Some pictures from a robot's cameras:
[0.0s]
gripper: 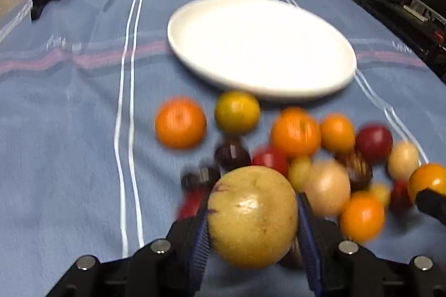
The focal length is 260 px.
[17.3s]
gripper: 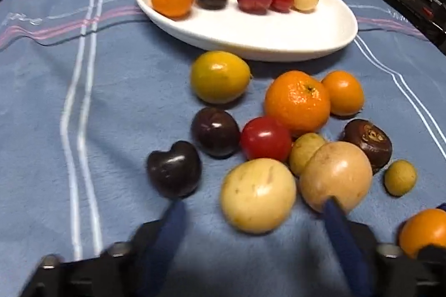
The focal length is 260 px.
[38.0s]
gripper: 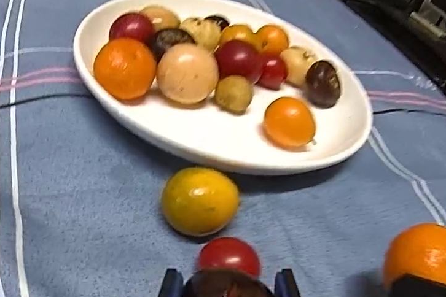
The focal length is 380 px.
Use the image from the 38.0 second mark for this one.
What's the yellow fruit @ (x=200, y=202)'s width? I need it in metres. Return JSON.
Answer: {"estimate_m": 0.040}
